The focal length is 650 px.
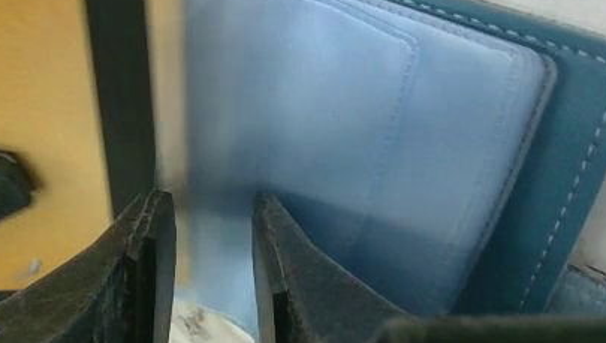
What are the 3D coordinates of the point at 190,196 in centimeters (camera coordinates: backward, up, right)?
(-15.8, -0.6, -2.8)

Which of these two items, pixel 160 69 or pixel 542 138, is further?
pixel 160 69

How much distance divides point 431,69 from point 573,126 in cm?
2.4

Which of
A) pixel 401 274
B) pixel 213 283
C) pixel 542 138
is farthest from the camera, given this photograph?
pixel 213 283

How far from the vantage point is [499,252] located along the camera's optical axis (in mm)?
125

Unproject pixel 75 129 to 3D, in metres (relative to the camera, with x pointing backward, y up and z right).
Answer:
(-0.136, 0.009, -0.049)

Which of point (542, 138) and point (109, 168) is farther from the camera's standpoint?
point (109, 168)

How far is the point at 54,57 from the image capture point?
0.12m

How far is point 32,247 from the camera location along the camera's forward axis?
0.503 ft

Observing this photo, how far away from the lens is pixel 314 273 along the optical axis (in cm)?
9.6

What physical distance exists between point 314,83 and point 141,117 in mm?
40

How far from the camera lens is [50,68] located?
0.412 feet

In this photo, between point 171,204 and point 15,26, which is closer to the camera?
point 15,26

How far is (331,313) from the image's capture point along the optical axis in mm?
81

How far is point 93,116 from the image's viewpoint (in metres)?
0.14

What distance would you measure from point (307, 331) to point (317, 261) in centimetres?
2.9

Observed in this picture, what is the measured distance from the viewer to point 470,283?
0.13 meters

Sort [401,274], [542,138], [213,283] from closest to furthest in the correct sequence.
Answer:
1. [542,138]
2. [401,274]
3. [213,283]

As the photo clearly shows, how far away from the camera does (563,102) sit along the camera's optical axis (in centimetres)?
10.9

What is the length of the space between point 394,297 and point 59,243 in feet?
0.26

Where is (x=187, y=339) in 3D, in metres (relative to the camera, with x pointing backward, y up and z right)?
(-0.198, -0.051, -0.035)

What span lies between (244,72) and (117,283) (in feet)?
0.20

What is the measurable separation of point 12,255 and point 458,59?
113mm
